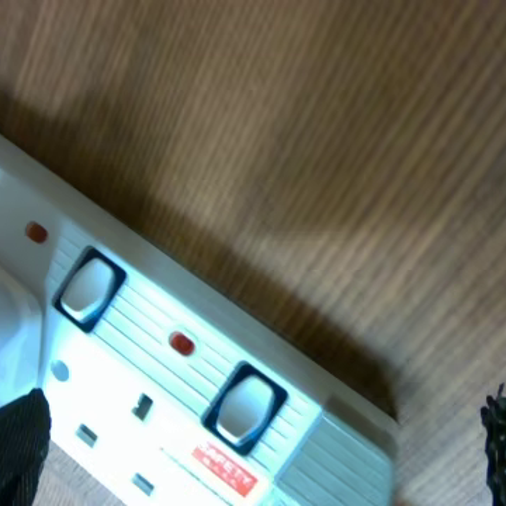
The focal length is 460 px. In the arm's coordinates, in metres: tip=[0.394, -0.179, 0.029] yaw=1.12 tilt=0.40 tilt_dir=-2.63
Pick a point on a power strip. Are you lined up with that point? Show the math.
Power strip: at (144, 367)
Where the gripper would land: (303, 363)
Gap right in the image ≈ -0.041 m
Gap up in the image ≈ -0.002 m
Image right, in the arm's axes = (cos(yaw), sin(yaw)) = (cos(1.12), sin(1.12)) = (0.436, 0.900)
Image up, in the arm's axes = (-sin(yaw), cos(yaw)) = (-0.900, 0.436)
Move = gap right · image right + gap up · image up = -0.041 · (0.436, 0.900) + (-0.002) · (-0.900, 0.436) = (-0.016, -0.038) m
New position = tip + move = (0.394, -0.179) + (-0.016, -0.038) = (0.378, -0.217) m
Length of the move = √((-0.016)² + (-0.038)²) = 0.041 m
Lined up (within 0.02 m)? 0.041 ≥ 0.02, so no
